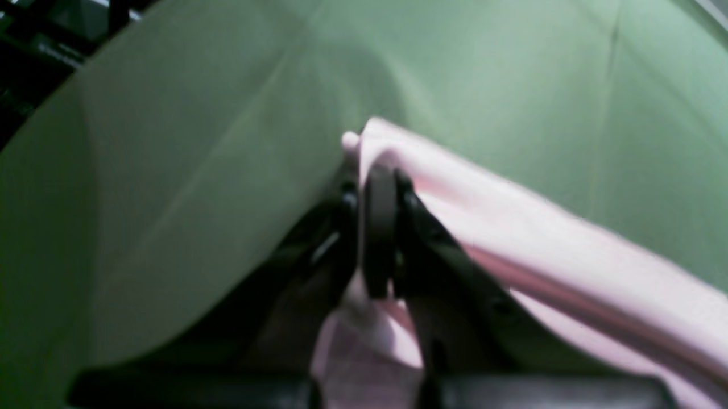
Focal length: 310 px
Q1. I'd like the distance from the camera to the spot at pixel (188, 245).
A1. 6.5 in.

Q2. I'd like the distance from the camera to the spot at pixel (67, 182).
A2. 6.6 in.

Q3. I'd like the distance from the camera to the spot at pixel (530, 55).
A3. 10.4 in.

Q4. I'd like the distance from the camera to the spot at pixel (680, 204).
A4. 9.0 in.

Q5. I'd like the distance from the camera to the spot at pixel (208, 73).
A5. 8.2 in.

